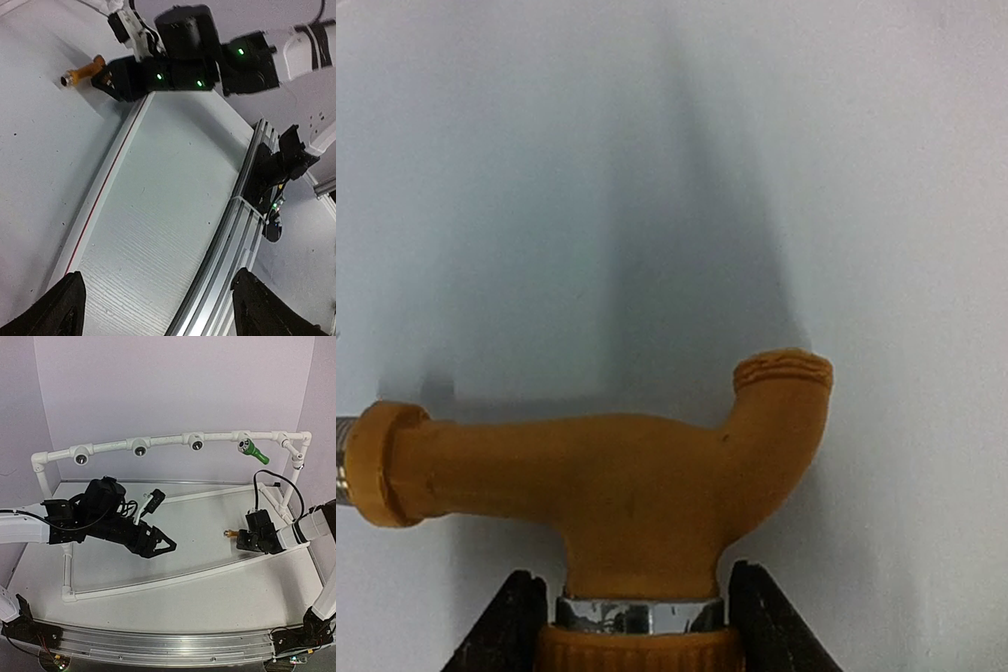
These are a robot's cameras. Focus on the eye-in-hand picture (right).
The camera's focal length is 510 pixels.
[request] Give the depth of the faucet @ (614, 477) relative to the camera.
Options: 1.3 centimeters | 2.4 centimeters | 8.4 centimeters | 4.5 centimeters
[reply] 8.4 centimeters
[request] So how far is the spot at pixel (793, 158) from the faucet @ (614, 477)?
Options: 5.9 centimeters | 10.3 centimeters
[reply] 10.3 centimeters
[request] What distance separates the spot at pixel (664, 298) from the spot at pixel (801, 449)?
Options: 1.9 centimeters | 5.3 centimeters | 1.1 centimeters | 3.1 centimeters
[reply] 5.3 centimeters
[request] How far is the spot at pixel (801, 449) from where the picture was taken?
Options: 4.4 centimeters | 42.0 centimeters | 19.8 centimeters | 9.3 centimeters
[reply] 9.3 centimeters
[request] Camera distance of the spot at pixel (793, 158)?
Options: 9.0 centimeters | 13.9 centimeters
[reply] 13.9 centimeters
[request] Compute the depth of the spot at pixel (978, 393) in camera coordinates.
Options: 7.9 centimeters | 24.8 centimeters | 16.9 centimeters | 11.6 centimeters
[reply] 11.6 centimeters
